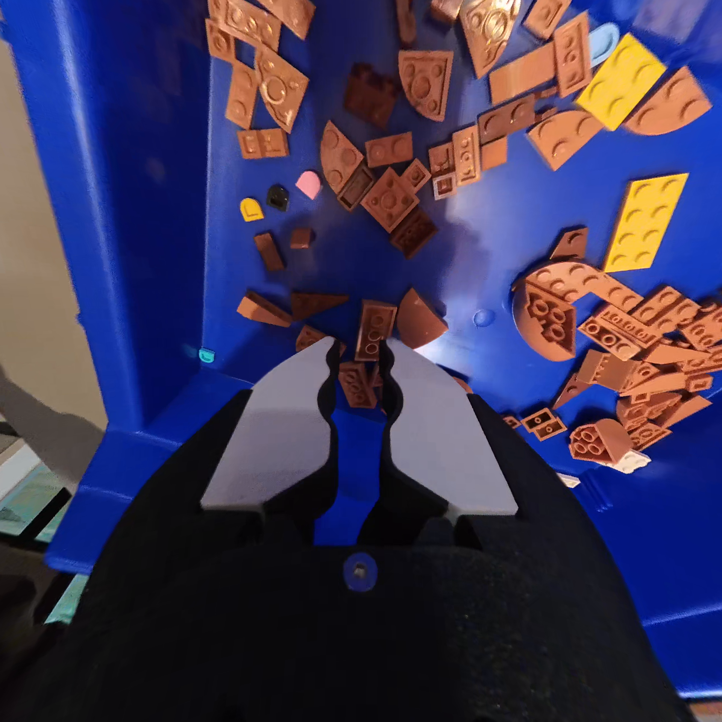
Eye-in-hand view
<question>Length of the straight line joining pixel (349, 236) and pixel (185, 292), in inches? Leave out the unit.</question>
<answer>3.0</answer>
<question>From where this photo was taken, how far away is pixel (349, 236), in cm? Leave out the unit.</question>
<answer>12.7</answer>
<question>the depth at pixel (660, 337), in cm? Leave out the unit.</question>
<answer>13.6</answer>
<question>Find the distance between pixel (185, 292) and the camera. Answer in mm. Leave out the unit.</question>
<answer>135</answer>
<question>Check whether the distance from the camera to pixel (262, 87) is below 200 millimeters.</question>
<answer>Yes</answer>
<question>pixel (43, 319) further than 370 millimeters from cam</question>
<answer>No</answer>
